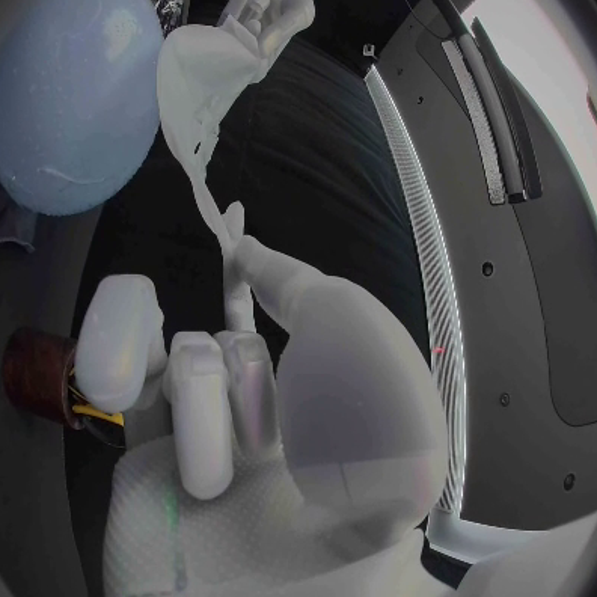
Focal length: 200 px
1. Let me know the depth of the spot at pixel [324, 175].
108.9 centimetres.
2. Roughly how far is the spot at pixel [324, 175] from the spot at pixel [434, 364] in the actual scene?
That's roughly 124.7 centimetres.
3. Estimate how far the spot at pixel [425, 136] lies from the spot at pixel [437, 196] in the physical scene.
About 55.8 centimetres, straight-line.
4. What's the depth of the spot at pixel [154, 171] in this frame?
I'd estimate 59.2 centimetres.
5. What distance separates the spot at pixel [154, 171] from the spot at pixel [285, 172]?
The distance is about 59.5 centimetres.
